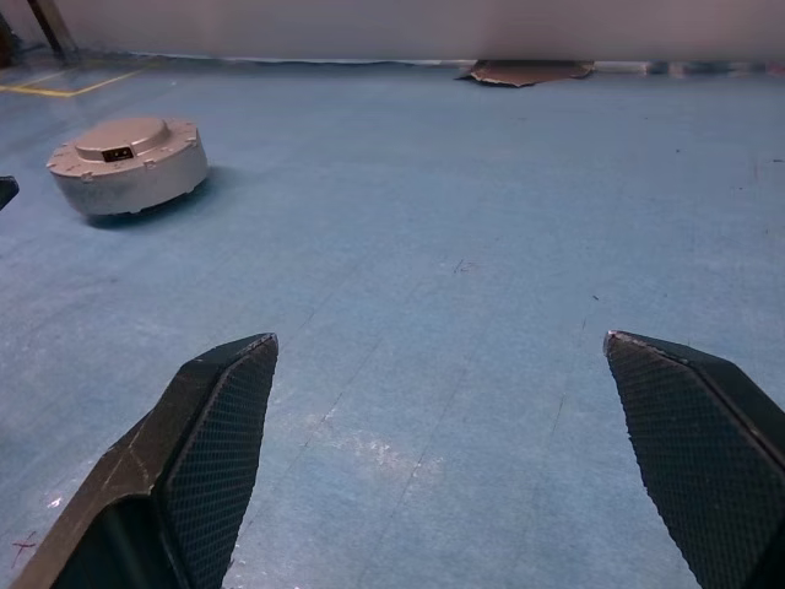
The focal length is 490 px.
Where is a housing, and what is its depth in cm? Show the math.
Location: (124, 184)
Edge pixels: (60, 188), (200, 138)
Span in the image = √((200 − 60)² + (188 − 138)²) = 149 px
Actual span ≈ 9.8 cm
Distance = focal length × actual span ÷ span in the image = 490 × 9.8 ÷ 149 = 32.2 cm
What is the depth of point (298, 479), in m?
0.173
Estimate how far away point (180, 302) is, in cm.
27.0
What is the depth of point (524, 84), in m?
0.479
